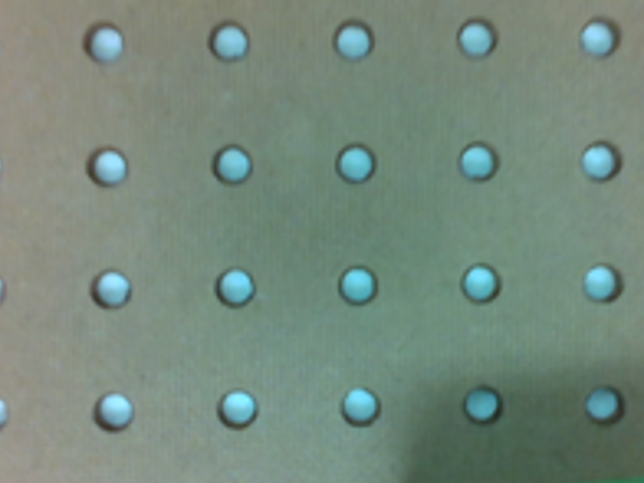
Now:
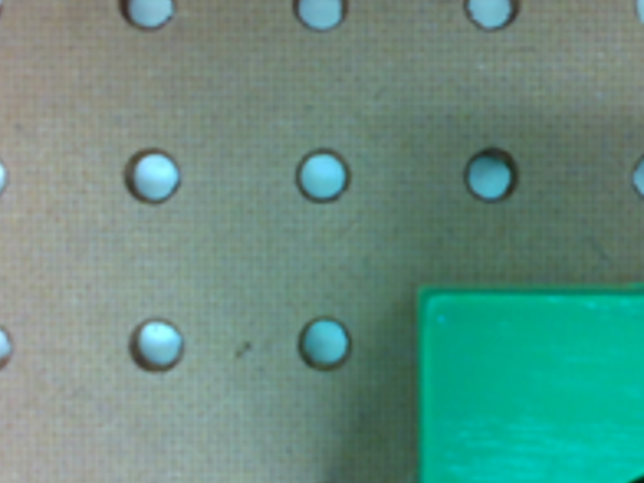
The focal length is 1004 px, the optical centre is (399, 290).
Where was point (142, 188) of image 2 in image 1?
[229, 416]
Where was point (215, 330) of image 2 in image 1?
out of view
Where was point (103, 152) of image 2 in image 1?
[202, 394]
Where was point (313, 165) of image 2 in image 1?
[353, 398]
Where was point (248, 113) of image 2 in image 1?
[306, 364]
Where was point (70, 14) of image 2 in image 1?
[180, 297]
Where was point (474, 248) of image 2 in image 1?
[471, 459]
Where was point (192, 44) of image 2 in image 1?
[266, 316]
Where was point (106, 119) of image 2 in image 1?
[205, 370]
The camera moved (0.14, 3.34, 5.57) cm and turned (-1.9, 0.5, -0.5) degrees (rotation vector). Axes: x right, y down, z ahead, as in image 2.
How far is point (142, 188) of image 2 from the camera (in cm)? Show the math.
Match in image 1: (229, 416)
Lens distortion: small
Without the rotation = (229, 416) rotated by (1.9, -0.5, 0.5) degrees = (220, 381)
Shift in y = 381 - 188 = 193 px
Pixels from centre = 381 - 290 = 91 px
Depth = (focal length * move down - pixels from centre * move ahead) / shift = (1004 * 3.34 - 91 * 5.57) / 193 = (3353.36 - 506.87) / 193 = 2846.49 / 193 = 14.7 cm
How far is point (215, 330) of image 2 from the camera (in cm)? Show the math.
Match in image 1: out of view, so can't triangulate
Depth ≈ 14.7 cm
